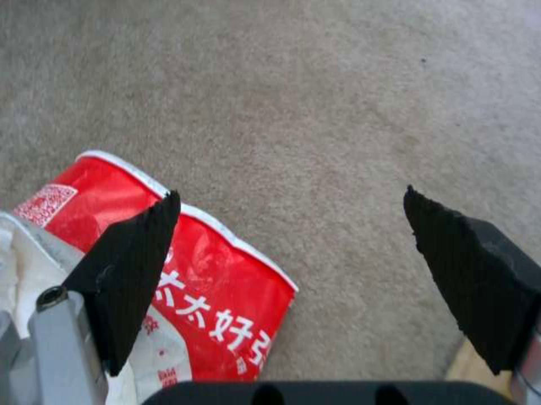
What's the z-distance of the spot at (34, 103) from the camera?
21.1 cm
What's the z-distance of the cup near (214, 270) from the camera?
16.6 cm
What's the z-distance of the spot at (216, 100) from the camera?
25.2 cm
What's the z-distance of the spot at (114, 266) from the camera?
7.5 cm
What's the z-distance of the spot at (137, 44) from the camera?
26.3 cm
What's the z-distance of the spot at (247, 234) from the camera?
20.1 cm
